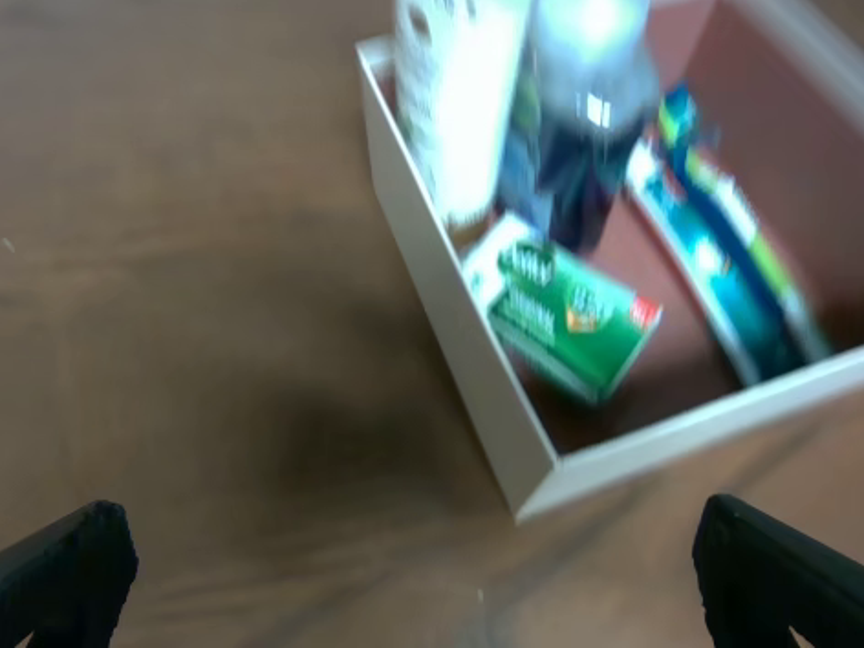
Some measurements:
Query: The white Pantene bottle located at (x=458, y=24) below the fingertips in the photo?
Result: No.
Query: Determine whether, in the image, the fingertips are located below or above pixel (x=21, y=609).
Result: Above.
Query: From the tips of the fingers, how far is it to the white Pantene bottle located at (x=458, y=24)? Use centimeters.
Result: 16.5 centimeters.
